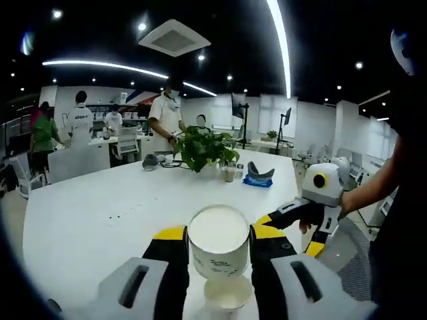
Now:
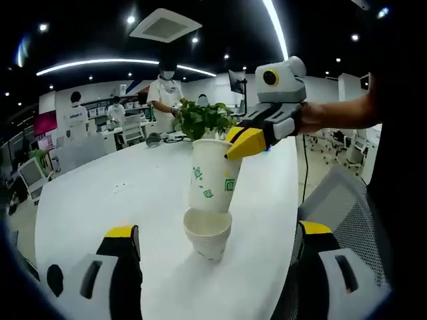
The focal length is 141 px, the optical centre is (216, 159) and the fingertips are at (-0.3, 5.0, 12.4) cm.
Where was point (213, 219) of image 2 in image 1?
[229, 283]
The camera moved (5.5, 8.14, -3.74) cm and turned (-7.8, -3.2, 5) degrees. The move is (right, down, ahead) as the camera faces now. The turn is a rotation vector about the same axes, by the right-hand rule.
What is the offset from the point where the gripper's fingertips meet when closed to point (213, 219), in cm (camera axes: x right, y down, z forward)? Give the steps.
In image 1: (229, 283)
Lens distortion: too large to triangulate
Estimated depth ≈ 20.8 cm
Right of the camera ≈ -0.5 cm
Down from the camera ≈ 9.3 cm
From the fingertips = (right, down, depth) − fingertips = (-0.5, 9.3, 20.8) − (-0.3, 5.0, 12.4) = (-0.2, 4.3, 8.4) cm
Between the fingers? no
